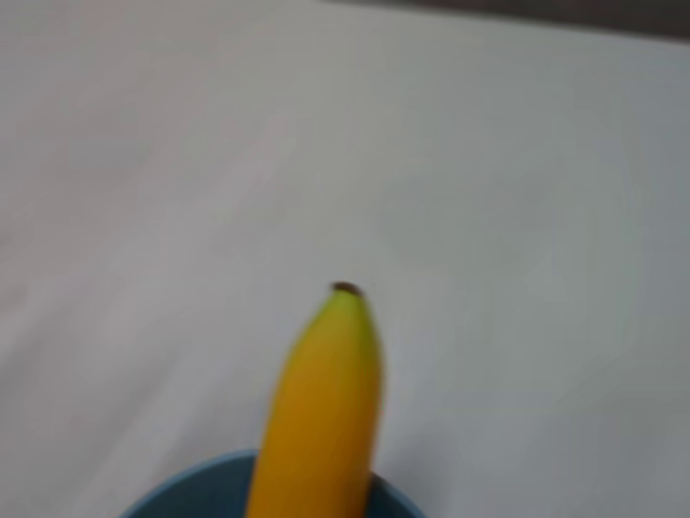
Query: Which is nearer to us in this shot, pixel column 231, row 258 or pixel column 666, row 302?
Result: pixel column 666, row 302
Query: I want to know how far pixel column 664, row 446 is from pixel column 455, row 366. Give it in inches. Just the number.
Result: 3.7
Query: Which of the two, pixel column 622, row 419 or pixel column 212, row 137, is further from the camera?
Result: pixel column 212, row 137
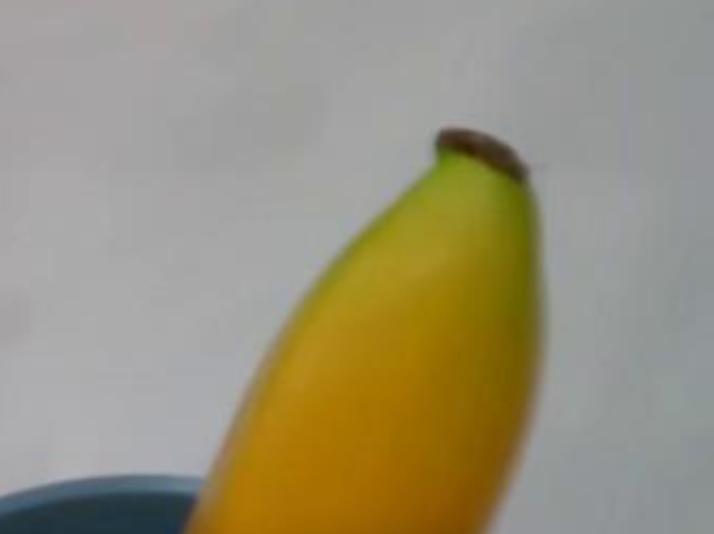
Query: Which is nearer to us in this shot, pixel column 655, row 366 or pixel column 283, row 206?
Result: pixel column 655, row 366
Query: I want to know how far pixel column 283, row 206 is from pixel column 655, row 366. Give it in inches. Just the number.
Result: 4.8
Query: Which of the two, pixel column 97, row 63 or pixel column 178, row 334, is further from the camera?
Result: pixel column 97, row 63
